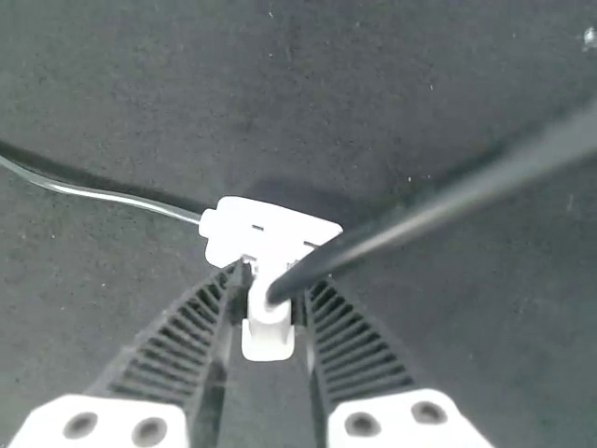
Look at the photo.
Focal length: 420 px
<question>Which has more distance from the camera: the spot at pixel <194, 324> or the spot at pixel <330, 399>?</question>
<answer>spot at pixel <194, 324></answer>
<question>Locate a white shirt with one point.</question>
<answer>no white shirt in view</answer>
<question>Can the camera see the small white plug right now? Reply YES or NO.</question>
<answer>YES</answer>
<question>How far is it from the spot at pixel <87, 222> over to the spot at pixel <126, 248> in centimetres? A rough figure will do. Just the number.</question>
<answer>2</answer>
